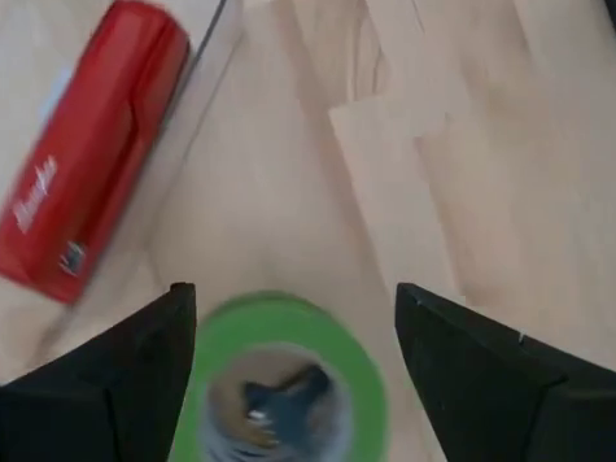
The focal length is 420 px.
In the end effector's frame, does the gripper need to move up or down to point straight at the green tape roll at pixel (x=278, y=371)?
down

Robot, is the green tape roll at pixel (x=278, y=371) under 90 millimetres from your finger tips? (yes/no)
no

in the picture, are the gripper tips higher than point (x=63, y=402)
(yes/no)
yes

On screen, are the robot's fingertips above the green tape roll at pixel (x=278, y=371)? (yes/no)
yes

